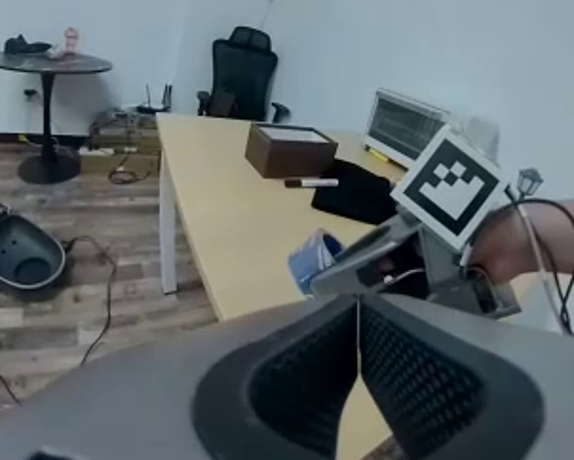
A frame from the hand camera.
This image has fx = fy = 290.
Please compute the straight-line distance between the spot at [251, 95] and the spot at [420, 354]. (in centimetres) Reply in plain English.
Around 232.6 cm, point to point.

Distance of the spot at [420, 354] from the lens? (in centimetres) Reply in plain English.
Its depth is about 7.6 cm.

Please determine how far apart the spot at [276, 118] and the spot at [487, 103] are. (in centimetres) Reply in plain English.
Best guess: 157.5 cm.

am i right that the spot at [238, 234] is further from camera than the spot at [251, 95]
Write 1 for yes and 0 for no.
0

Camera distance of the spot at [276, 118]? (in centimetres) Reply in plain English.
209.0 cm or so.

